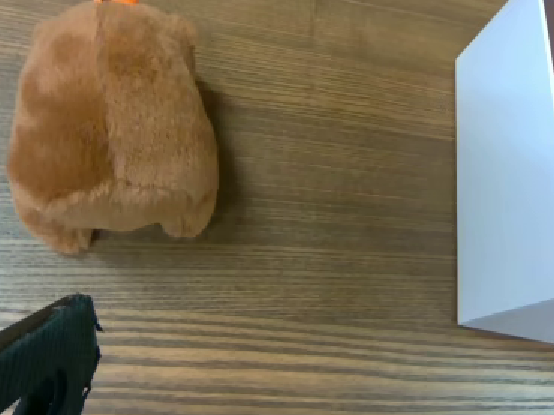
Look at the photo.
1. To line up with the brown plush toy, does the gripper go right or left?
Left
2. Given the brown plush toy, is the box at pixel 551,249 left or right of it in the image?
Right
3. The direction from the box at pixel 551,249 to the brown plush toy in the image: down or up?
Up
